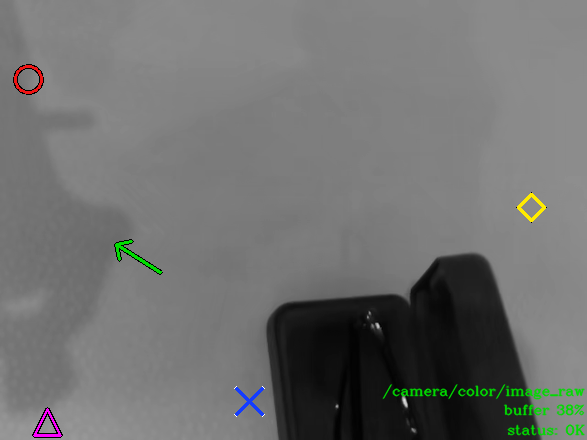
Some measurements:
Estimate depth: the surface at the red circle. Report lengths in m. 0.274
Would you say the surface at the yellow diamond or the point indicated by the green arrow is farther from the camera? surface at the yellow diamond
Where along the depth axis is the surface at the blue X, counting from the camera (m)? 0.251
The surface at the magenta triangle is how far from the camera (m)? 0.225
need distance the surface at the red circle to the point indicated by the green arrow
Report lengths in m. 0.094
